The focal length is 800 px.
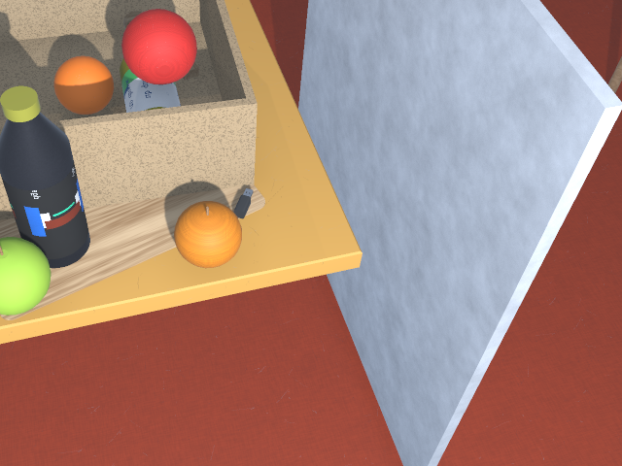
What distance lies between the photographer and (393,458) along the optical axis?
5.041 ft

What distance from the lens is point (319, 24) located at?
1.50 m

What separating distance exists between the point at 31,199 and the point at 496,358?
1.22m

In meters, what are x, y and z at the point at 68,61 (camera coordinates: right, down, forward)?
(-0.269, -0.190, 0.879)

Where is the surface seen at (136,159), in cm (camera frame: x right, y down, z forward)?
(-17.5, -7.4, 79.7)

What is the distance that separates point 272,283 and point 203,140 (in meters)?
0.16

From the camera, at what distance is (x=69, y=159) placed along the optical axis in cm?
70.1

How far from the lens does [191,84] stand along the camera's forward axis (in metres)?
0.96

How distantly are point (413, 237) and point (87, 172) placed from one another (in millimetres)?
606

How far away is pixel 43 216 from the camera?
719 mm

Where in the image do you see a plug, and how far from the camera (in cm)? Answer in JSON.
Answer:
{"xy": [243, 204], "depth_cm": 83.7}

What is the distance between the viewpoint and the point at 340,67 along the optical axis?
1432 millimetres

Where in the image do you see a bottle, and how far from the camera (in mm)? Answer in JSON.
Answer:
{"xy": [41, 180], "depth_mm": 684}

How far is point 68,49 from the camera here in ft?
3.23

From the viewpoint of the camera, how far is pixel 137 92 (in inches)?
34.08

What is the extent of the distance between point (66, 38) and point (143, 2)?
0.11 meters

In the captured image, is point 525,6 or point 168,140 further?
point 525,6
